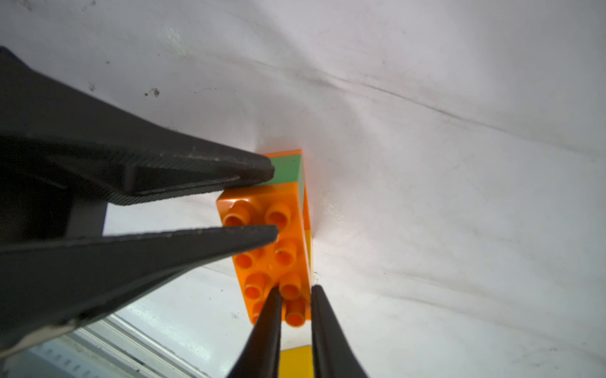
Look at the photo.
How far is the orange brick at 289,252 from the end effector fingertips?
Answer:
~0.029 meters.
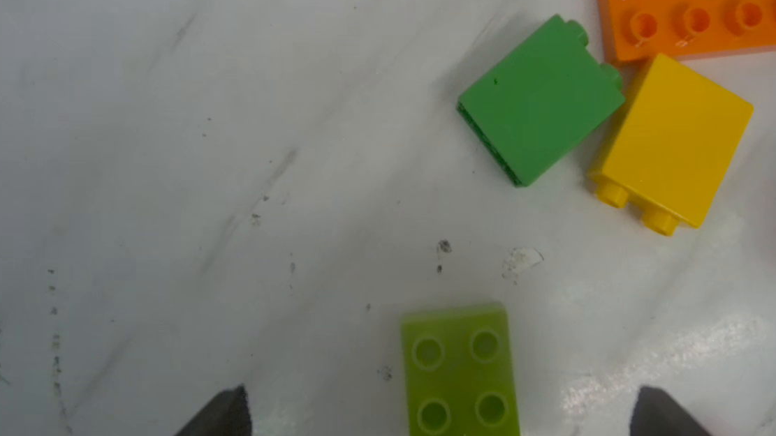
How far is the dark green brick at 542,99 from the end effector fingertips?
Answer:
~0.081 meters.
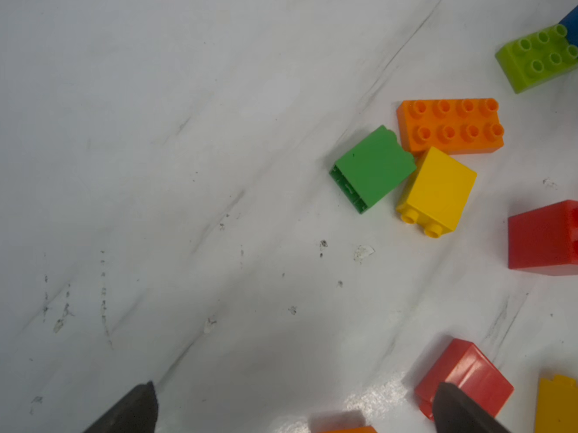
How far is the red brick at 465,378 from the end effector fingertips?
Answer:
~0.105 meters.
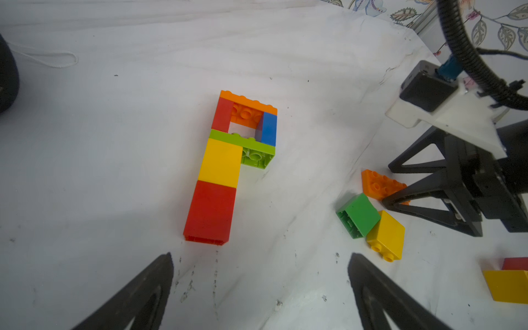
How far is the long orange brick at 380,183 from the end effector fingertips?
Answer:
~0.206 meters.
